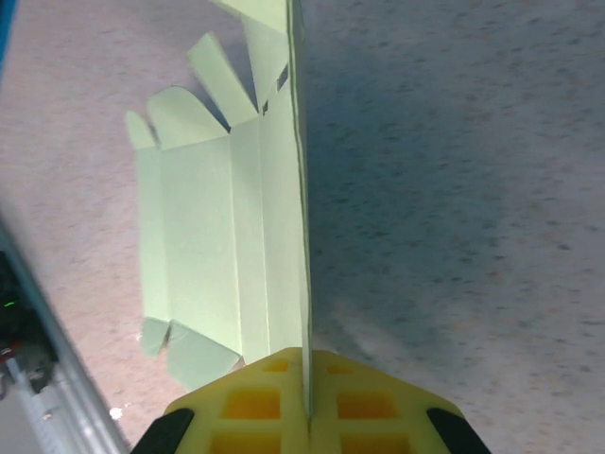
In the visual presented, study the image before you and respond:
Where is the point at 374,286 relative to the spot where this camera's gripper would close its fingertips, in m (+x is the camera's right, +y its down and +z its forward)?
(0.039, -0.003, 0.117)

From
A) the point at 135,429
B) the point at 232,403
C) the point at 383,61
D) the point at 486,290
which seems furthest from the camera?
the point at 135,429

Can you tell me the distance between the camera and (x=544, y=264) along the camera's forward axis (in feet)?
0.544

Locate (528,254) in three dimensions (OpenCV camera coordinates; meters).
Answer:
(0.104, 0.011, 0.169)

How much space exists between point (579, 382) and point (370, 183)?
135 millimetres

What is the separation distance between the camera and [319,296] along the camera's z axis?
23.0cm

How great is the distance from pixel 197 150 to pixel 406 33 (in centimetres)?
16.1

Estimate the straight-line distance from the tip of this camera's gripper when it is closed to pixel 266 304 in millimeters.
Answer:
136

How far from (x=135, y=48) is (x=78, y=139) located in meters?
0.124

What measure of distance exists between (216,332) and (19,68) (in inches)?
18.11

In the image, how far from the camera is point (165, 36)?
1.011 ft

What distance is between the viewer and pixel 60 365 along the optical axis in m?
0.418

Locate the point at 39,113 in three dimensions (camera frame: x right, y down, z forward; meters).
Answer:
(-0.317, -0.141, 0.439)

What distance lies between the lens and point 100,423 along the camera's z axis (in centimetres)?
37.2

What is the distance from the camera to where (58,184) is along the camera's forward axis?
1.359 ft

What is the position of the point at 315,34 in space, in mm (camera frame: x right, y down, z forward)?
(7, -122, 229)

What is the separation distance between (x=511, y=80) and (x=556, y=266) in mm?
88

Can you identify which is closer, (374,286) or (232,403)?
(232,403)

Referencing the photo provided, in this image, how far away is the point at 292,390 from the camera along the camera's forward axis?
72mm

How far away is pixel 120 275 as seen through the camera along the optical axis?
1.142ft

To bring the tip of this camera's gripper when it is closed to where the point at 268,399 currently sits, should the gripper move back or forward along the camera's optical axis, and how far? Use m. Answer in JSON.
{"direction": "back", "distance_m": 0.020}

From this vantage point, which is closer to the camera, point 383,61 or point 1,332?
point 383,61

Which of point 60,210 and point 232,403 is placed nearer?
point 232,403

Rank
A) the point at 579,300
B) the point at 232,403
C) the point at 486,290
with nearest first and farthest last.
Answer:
the point at 232,403 < the point at 579,300 < the point at 486,290

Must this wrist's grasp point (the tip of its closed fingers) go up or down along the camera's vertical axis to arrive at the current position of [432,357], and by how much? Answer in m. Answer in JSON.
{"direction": "down", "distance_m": 0.032}

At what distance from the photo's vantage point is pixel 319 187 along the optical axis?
0.752ft

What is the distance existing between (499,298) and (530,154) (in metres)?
0.068
